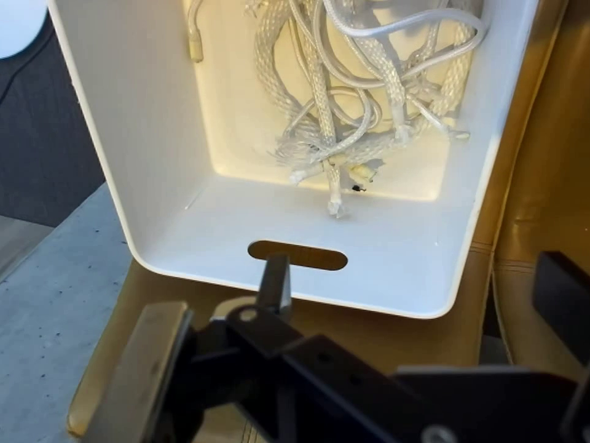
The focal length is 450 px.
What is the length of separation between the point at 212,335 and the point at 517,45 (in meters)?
0.22

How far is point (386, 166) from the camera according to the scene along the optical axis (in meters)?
0.47

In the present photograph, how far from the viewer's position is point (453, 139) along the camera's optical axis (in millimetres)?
419

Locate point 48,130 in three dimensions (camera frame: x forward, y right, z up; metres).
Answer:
(1.375, -0.709, 0.264)

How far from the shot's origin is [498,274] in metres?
0.48

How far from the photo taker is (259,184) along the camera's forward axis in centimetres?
51.3

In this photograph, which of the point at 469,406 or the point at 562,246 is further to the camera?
the point at 562,246

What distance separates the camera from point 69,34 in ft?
1.06

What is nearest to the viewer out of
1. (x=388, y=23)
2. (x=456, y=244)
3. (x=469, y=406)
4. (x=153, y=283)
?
(x=469, y=406)

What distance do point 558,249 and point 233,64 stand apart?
0.39 meters

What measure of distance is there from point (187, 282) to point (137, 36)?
246 mm

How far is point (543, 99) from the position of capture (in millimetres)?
396

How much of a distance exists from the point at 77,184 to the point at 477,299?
1.34 m

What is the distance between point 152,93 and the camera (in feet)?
1.36

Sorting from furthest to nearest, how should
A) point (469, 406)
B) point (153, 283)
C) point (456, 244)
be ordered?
point (153, 283), point (456, 244), point (469, 406)

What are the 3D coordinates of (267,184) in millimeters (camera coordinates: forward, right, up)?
(512, -30, 41)

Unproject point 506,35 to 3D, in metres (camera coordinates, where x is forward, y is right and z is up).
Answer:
(0.257, 0.125, 0.110)

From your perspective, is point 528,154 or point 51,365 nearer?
point 528,154

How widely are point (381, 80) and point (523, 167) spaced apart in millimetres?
170

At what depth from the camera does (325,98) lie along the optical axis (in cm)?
43.0

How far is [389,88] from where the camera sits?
40.4 cm

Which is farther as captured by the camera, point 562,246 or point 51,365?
point 51,365

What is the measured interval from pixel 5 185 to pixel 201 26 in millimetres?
1397
